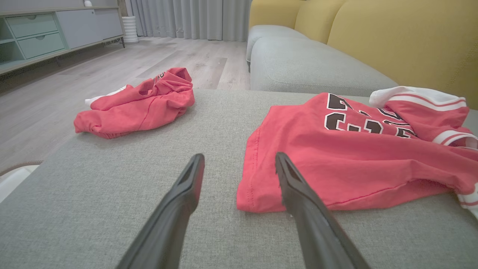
What's your best estimate of how long the red garment located at (146,105) is (centimetres)? Just the number. 20.3
Give me the range from the camera to the yellow backrest located at (410,36). Report lengths in centimetres. Just the number. 71.6
